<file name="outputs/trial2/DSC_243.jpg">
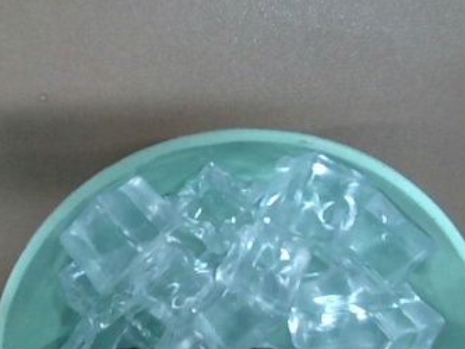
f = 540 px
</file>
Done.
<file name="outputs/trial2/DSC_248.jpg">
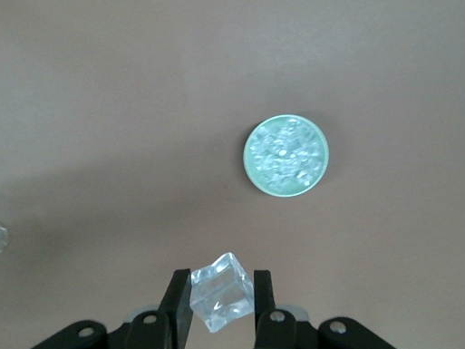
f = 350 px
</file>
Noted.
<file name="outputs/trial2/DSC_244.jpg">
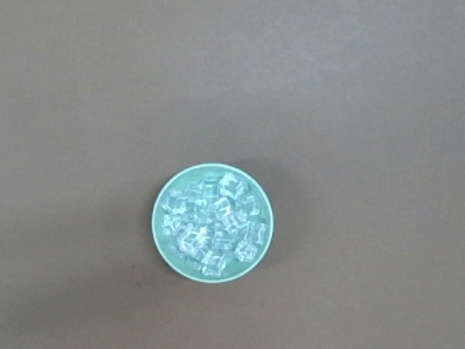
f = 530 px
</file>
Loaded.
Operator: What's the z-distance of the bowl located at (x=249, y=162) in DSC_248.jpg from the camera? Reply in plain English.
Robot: Judging by eye, the bowl located at (x=249, y=162) in DSC_248.jpg is 57.7 centimetres from the camera.
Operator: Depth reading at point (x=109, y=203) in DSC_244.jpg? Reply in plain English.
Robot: The depth of point (x=109, y=203) in DSC_244.jpg is 63.7 centimetres.
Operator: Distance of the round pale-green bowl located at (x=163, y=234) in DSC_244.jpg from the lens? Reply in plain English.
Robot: The camera sees the round pale-green bowl located at (x=163, y=234) in DSC_244.jpg at a depth of 59.7 centimetres.
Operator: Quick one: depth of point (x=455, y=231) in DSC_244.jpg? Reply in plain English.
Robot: The distance from the camera to point (x=455, y=231) in DSC_244.jpg is 64.4 centimetres.
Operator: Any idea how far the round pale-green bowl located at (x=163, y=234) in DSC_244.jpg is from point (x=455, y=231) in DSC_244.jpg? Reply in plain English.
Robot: The round pale-green bowl located at (x=163, y=234) in DSC_244.jpg and point (x=455, y=231) in DSC_244.jpg sit about 34.8 centimetres from each other.
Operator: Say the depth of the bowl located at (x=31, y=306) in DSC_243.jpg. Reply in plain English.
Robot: The distance from the camera to the bowl located at (x=31, y=306) in DSC_243.jpg comes out to 14.6 centimetres.
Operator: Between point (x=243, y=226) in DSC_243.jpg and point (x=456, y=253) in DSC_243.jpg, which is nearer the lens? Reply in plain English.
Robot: Of point (x=243, y=226) in DSC_243.jpg and point (x=456, y=253) in DSC_243.jpg, the one nearer the lens is point (x=456, y=253) in DSC_243.jpg.
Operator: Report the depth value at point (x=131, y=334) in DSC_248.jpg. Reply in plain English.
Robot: Point (x=131, y=334) in DSC_248.jpg lies at roughly 11.2 centimetres from the camera.
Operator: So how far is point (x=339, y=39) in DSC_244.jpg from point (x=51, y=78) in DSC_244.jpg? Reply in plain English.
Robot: Taking depth into account, point (x=339, y=39) in DSC_244.jpg and point (x=51, y=78) in DSC_244.jpg are 34.3 centimetres apart.
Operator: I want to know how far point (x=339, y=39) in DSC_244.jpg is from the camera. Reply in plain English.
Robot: The camera sees point (x=339, y=39) in DSC_244.jpg at a depth of 61.9 centimetres.
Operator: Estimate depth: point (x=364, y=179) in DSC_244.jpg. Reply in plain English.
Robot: Point (x=364, y=179) in DSC_244.jpg appears at a camera distance of 63.7 centimetres.
